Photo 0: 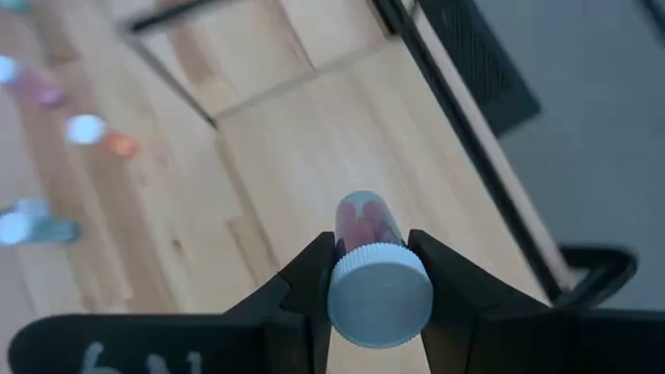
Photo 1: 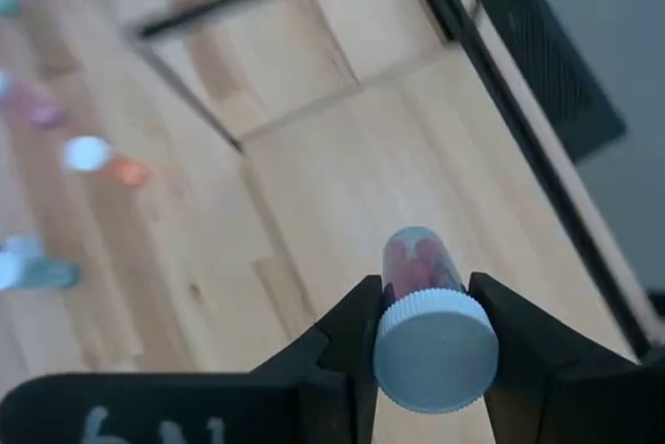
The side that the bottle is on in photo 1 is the left.
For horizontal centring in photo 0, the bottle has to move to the right.
